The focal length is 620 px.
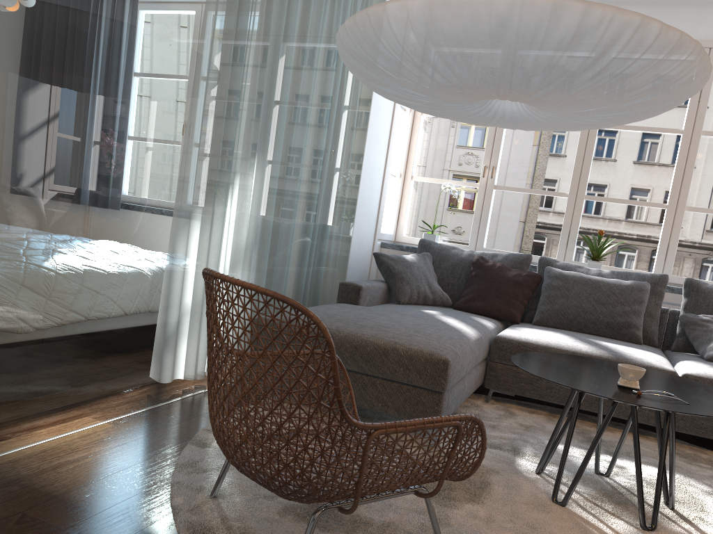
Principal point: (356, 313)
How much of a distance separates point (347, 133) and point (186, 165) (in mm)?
1635

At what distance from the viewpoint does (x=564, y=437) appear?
10.0 feet

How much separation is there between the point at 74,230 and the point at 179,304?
678 mm

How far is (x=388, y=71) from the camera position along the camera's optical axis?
7.74ft

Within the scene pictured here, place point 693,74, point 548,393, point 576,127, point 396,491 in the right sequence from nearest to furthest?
point 396,491 → point 693,74 → point 576,127 → point 548,393

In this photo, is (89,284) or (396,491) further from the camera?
(89,284)

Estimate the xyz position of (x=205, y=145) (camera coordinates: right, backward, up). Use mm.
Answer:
(-646, -2640, 720)

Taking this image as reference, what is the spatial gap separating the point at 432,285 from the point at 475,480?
80.5 inches

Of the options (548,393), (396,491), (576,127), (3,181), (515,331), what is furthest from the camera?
(515,331)

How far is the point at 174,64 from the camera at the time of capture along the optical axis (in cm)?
237

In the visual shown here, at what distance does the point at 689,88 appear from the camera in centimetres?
223

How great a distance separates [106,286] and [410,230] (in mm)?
63162

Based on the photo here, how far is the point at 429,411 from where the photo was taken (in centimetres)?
262

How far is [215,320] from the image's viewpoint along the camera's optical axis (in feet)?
5.26

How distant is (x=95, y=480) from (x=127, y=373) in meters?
0.63

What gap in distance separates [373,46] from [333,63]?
1.45 m

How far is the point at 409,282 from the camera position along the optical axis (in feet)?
13.4

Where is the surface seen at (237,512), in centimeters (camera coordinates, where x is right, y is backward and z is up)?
(-35, -180, -58)

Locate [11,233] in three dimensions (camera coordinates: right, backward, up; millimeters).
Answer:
(-1041, -1858, 242)

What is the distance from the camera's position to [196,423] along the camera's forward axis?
8.26 feet

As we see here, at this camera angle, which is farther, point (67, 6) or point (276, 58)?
point (276, 58)

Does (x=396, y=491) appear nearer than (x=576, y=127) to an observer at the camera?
Yes

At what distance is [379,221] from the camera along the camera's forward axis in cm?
476
